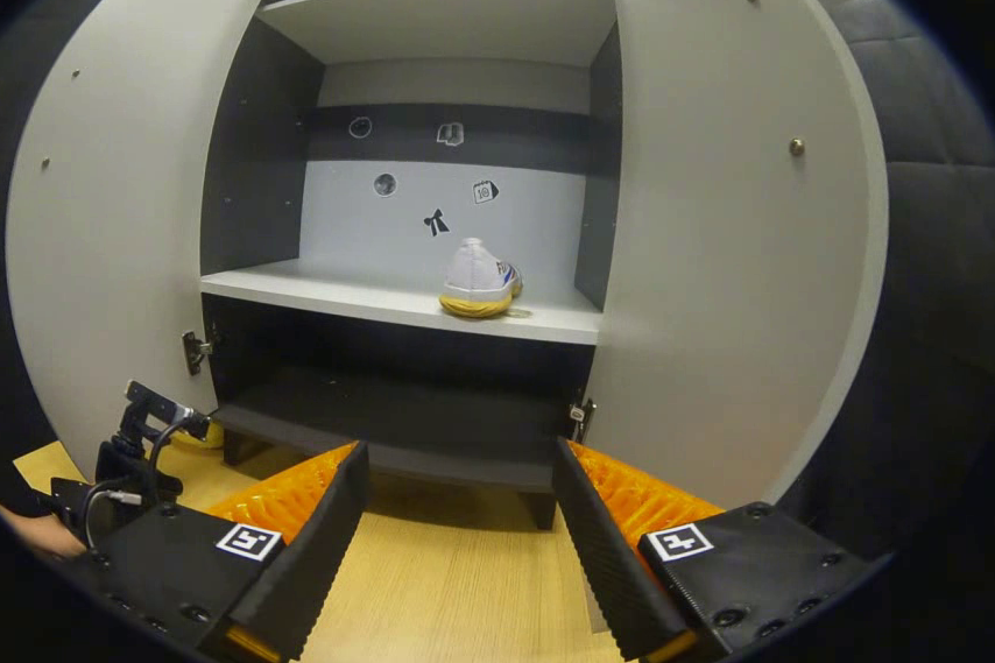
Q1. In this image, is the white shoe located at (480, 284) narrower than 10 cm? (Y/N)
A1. Y

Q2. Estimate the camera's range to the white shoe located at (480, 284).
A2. Looks like 33.2 cm.

